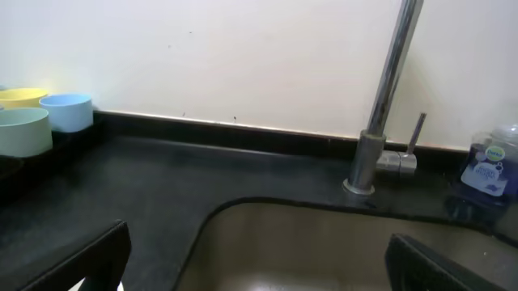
Sideways move to line up with the faucet, please.
[A] right by 17 cm
[B] left by 17 cm
A
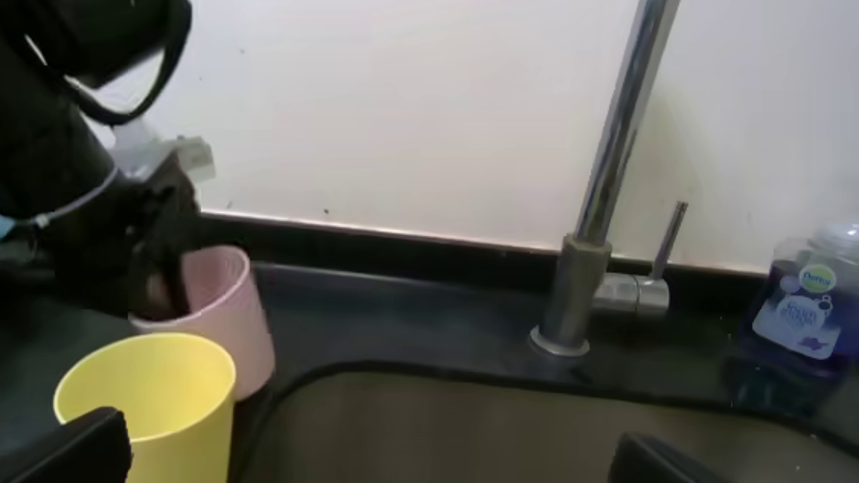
Sideways move to line up with the yellow cup at <160, 375>, please.
[A] left by 11 cm
[B] right by 11 cm
A
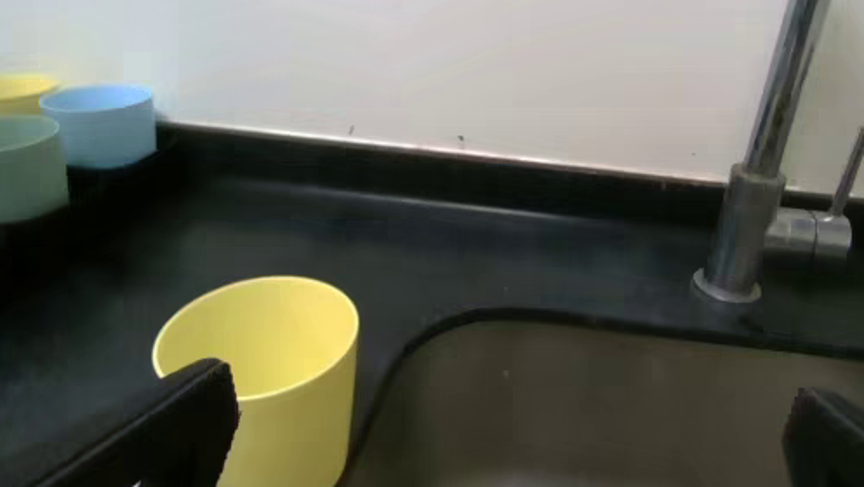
Sideways move to line up with the yellow cup at <275, 322>, please.
[A] right by 11 cm
[B] left by 11 cm
B
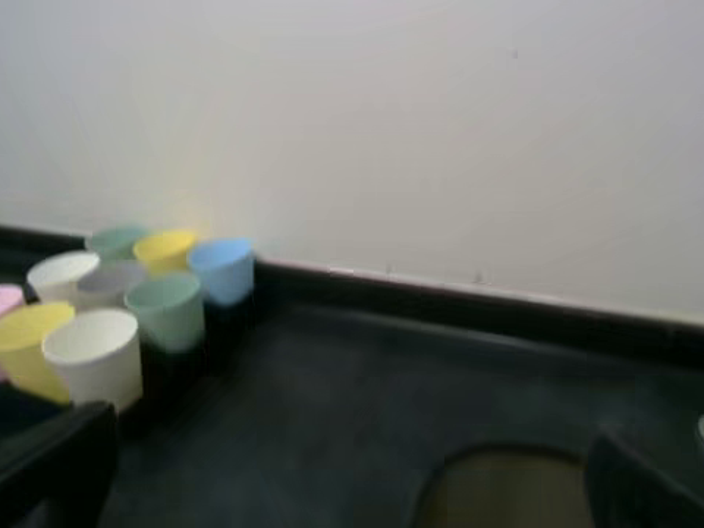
Sideways move to line up with the pale green cup at <163, 323>, please.
[A] left by 19 cm
[B] right by 19 cm
A
